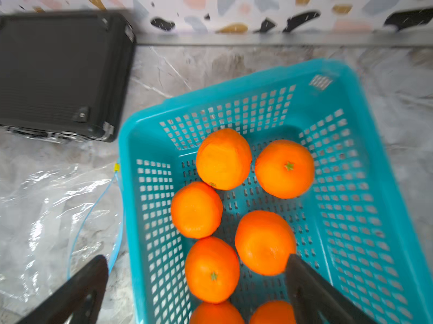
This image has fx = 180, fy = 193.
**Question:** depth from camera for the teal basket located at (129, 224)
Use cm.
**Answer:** 19.2

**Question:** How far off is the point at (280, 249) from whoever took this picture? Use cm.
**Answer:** 21.7

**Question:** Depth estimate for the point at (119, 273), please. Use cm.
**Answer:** 29.0

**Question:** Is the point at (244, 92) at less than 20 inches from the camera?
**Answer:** yes

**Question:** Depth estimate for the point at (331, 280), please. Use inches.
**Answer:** 10.4

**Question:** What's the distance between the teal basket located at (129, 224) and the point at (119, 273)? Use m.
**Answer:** 0.161

